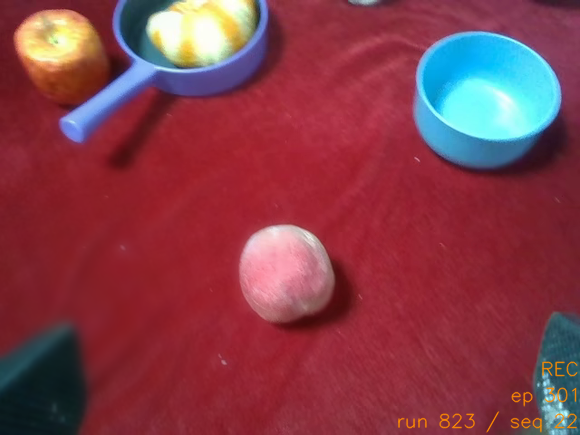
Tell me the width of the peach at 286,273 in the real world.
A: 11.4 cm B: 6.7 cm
B: 6.7 cm
